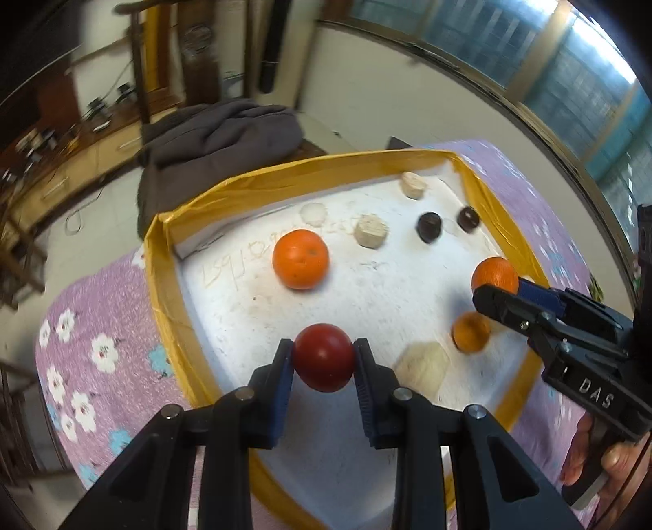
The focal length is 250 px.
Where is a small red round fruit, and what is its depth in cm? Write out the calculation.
Position in the image: (324, 357)
Edges: (292, 358), (354, 358)
Apparent span = 354 − 292 = 62 px
Actual span ≈ 2.7 cm
Distance = focal length × actual span ÷ apparent span = 250 × 2.7 ÷ 62 = 10.9 cm
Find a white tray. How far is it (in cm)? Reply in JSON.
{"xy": [261, 318], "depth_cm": 14.2}
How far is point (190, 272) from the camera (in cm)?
14.0
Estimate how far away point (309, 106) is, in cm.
159.1
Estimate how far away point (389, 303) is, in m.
0.171
